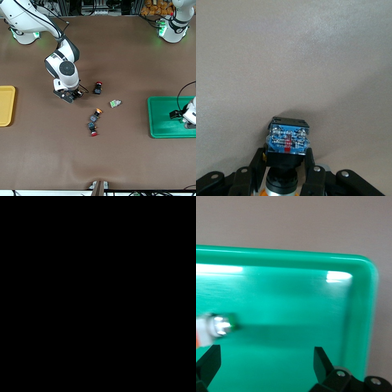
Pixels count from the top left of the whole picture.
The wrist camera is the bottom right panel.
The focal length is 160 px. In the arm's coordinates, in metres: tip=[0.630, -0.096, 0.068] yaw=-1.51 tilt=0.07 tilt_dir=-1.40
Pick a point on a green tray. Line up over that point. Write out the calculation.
Green tray: at (268, 253)
Spot straight below the gripper: (266, 334)
Offset right in the picture ≈ 0.005 m
Offset up in the picture ≈ 0.111 m
Picture right, in the arm's axes = (cos(yaw), sin(yaw)) = (cos(-1.51), sin(-1.51)) = (0.061, -0.998)
Picture up, in the arm's axes = (-sin(yaw), cos(yaw)) = (0.998, 0.061)
Move = offset right × picture right + offset up × picture up = 0.005 × (0.061, -0.998) + 0.111 × (0.998, 0.061) = (0.111, 0.002) m
New position = tip + move = (0.630, -0.096) + (0.111, 0.002) = (0.741, -0.094) m
Length of the move = √(0.111² + 0.002²) = 0.111 m
Lined up to begin with (within 0.02 m)? 0.111 ≥ 0.02, so no
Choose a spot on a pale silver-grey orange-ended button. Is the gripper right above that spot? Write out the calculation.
Pale silver-grey orange-ended button: at (207, 331)
Spot straight below the gripper: (266, 334)
Offset right in the picture ≈ -0.074 m
Offset up in the picture ≈ 0.017 m
Picture right, in the arm's axes = (cos(yaw), sin(yaw)) = (cos(-1.51), sin(-1.51)) = (0.061, -0.998)
Picture up, in the arm's axes = (-sin(yaw), cos(yaw)) = (0.998, 0.061)
Move = offset right × picture right + offset up × picture up = -0.074 × (0.061, -0.998) + 0.017 × (0.998, 0.061) = (0.012, 0.075) m
New position = tip + move = (0.630, -0.096) + (0.012, 0.075) = (0.642, -0.021) m
Length of the move = √(0.012² + 0.075²) = 0.076 m
Lined up (within 0.02 m)? 0.076 ≥ 0.02, so no
